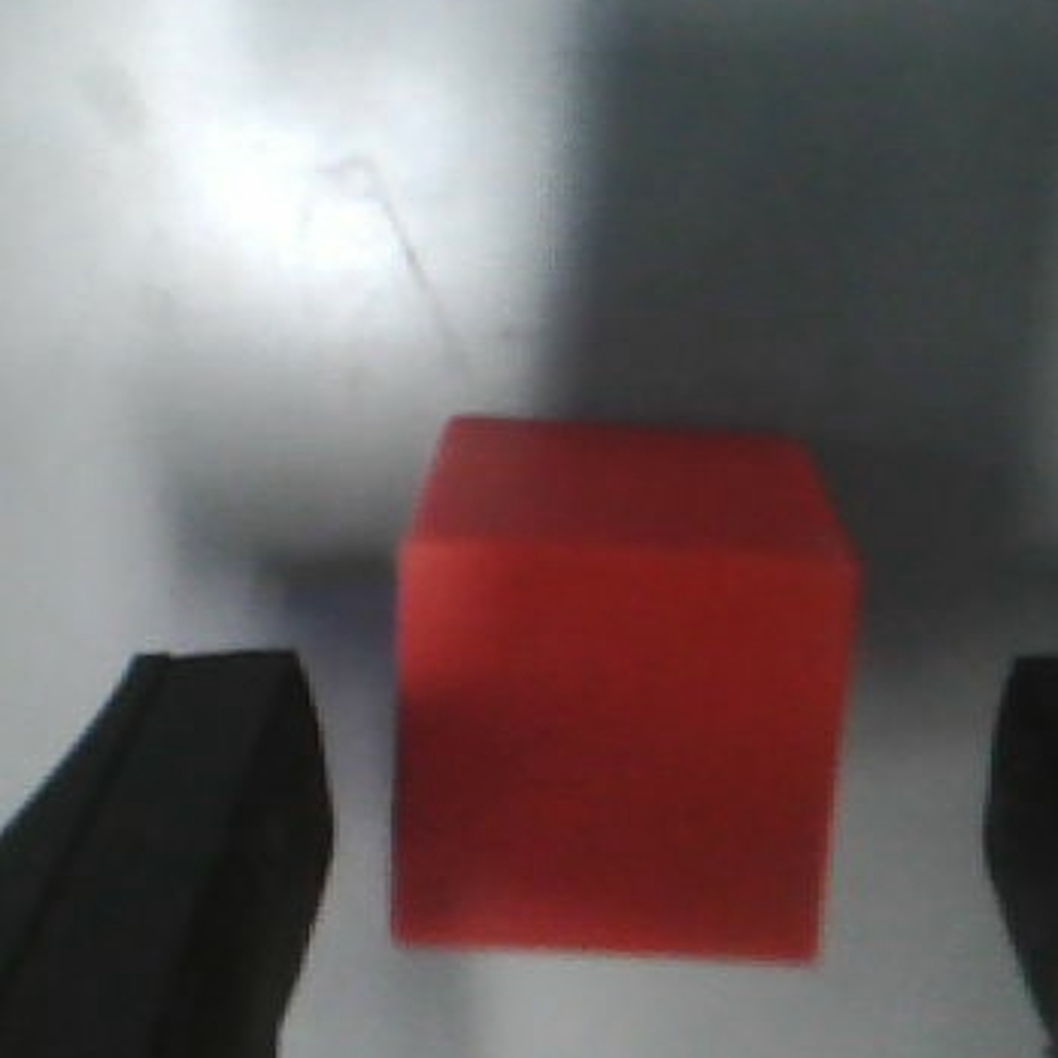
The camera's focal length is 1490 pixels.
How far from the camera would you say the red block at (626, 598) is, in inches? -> Approximately 4.5 in
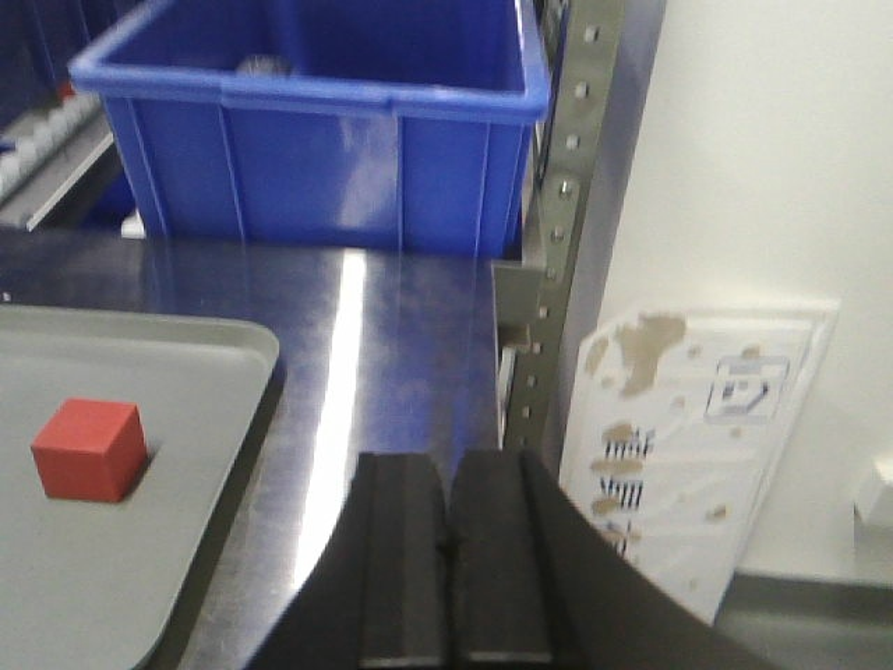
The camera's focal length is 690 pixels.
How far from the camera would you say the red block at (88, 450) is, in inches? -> Approximately 12.5 in
